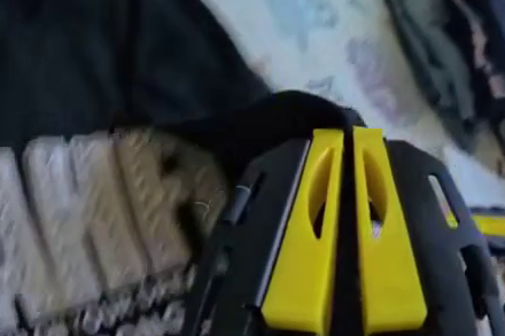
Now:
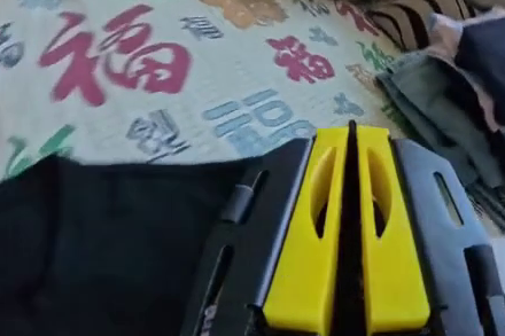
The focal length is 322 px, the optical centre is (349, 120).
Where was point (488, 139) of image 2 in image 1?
[471, 73]
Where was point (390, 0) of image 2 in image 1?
out of view
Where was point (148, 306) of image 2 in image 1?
[152, 63]
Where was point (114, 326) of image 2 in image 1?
[113, 67]
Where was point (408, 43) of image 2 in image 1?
out of view
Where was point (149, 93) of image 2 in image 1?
out of view
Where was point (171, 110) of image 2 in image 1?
out of view
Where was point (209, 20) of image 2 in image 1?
out of view
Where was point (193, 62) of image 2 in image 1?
out of view
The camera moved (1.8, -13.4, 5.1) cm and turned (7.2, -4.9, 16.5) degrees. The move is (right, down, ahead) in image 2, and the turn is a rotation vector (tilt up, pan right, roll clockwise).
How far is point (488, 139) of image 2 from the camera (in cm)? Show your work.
Match in image 1: (471, 73)
Lens distortion: too large to triangulate
Depth by eye ≈ 58.9 cm
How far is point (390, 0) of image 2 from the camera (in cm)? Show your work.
Match in image 1: out of view, so can't triangulate
Depth by eye ≈ 91.4 cm
